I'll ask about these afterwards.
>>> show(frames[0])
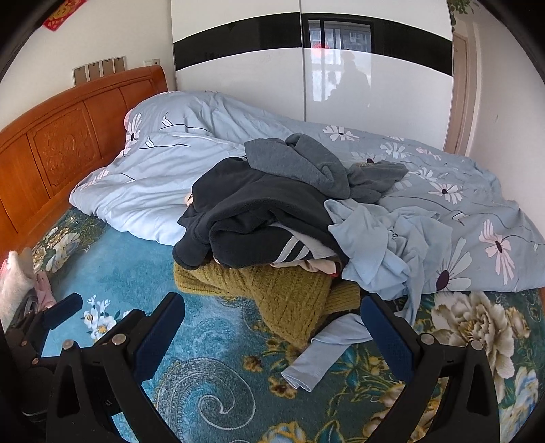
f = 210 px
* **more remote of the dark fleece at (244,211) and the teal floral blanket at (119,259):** teal floral blanket
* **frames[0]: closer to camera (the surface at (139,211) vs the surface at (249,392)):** surface at (249,392)
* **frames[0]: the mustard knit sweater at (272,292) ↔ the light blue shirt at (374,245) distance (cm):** 14
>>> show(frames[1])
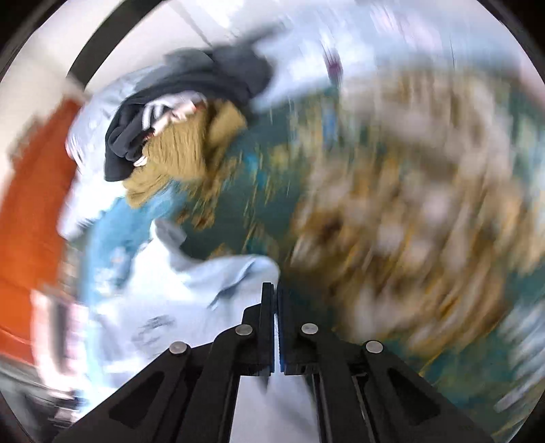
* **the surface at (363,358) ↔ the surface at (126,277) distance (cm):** 41
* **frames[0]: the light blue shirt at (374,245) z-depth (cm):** 24
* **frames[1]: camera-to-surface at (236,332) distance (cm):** 8
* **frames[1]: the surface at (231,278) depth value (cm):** 18
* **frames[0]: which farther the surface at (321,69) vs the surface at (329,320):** surface at (321,69)
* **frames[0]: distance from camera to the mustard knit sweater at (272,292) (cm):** 26
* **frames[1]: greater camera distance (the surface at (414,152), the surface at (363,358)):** surface at (414,152)
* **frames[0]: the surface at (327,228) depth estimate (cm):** 25
